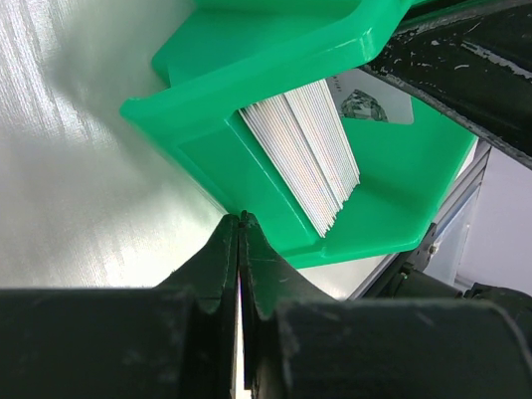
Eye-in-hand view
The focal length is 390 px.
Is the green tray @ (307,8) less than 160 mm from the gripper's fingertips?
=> yep
